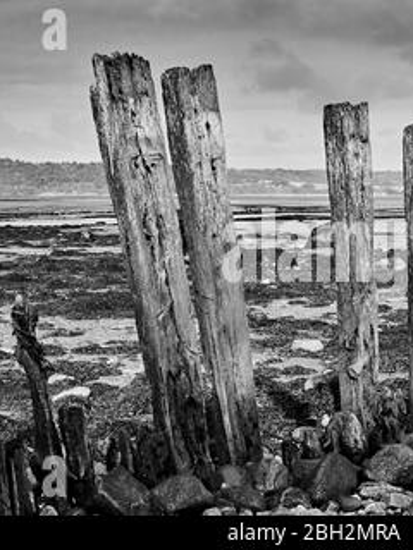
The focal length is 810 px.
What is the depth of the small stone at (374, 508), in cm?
528.9
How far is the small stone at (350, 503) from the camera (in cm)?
533.6
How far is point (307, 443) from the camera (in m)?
6.039
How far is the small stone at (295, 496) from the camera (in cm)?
537.3
